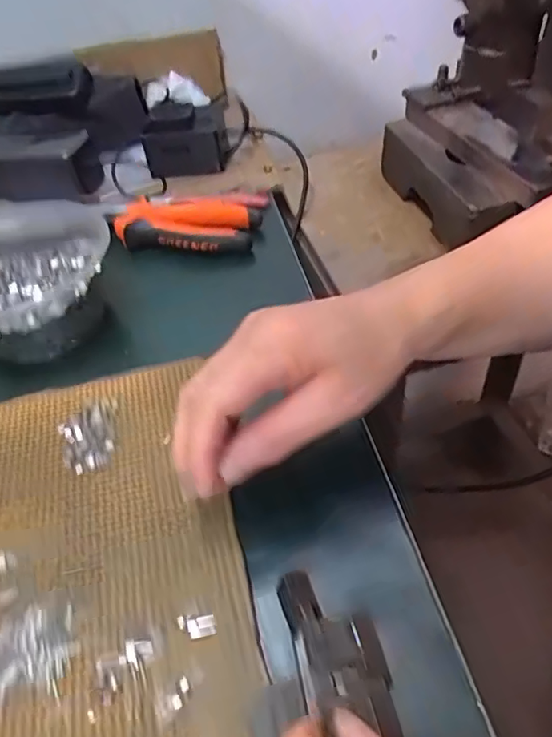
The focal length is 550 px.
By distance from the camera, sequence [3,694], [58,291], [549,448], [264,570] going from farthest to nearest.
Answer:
[549,448] > [58,291] > [264,570] > [3,694]

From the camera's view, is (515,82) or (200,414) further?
(515,82)

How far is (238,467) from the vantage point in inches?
9.75

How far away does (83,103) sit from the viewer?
55.0 centimetres

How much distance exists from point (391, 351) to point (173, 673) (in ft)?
0.565

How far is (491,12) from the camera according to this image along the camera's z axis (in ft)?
1.258

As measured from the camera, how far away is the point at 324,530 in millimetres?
299

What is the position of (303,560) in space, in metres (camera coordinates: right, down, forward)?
(0.014, 0.101, 0.292)

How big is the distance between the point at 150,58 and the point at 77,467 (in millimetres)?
520

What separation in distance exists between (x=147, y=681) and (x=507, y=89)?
443 millimetres

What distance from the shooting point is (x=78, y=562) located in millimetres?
278

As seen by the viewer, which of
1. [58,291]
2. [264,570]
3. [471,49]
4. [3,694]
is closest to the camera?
[3,694]

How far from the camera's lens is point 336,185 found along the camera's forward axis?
55.1cm

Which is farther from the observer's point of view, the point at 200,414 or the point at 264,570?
the point at 264,570

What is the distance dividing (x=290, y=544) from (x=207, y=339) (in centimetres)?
24.8

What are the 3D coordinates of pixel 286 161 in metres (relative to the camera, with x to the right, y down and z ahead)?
(0.011, -0.227, 0.605)

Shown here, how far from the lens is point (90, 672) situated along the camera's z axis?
238 millimetres

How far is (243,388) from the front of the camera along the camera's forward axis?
0.772 ft

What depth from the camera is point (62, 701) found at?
0.761 ft

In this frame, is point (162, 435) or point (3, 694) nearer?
point (3, 694)

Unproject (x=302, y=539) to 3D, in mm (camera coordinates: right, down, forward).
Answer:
(14, 92, 298)

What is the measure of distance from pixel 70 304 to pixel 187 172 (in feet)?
0.831

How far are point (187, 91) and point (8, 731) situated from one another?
0.601m
